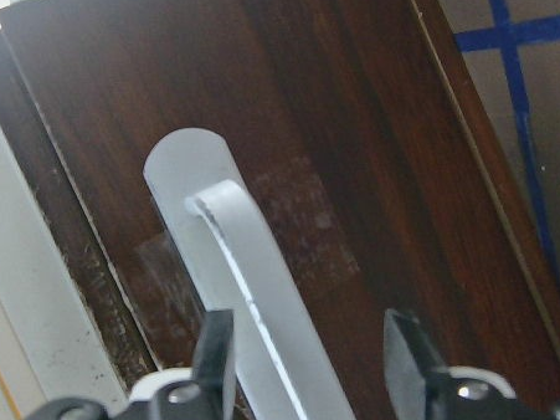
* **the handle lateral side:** left
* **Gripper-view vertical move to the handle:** up
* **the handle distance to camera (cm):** 15.6
